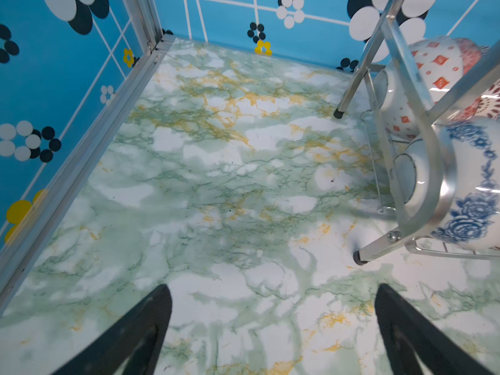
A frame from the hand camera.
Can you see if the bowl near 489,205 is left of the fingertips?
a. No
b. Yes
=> a.
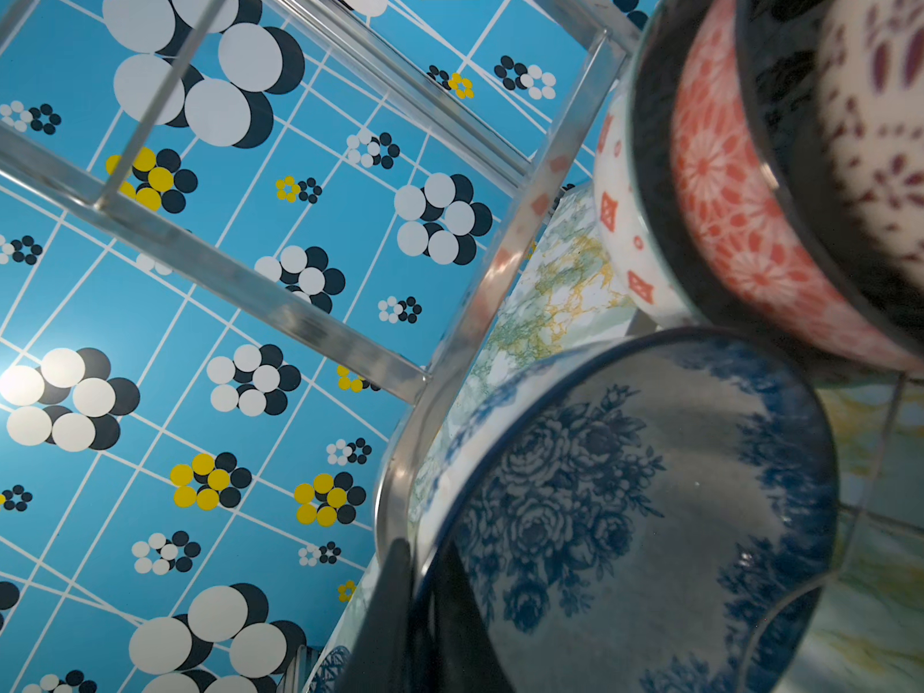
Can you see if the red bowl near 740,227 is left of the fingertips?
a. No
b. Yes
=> a.
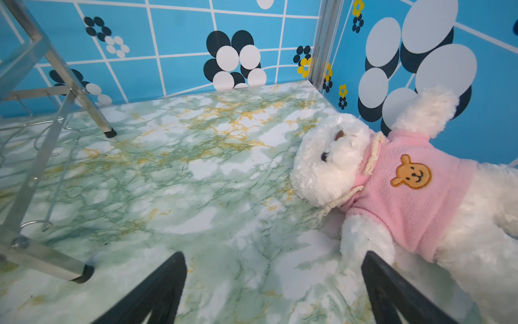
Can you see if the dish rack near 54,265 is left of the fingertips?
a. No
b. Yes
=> b.
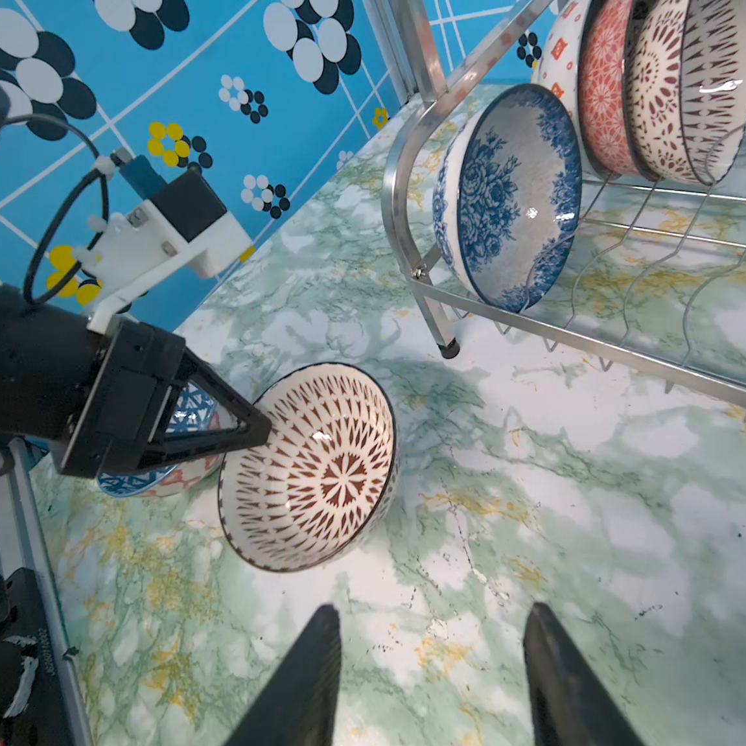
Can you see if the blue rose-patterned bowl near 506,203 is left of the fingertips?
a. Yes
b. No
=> b.
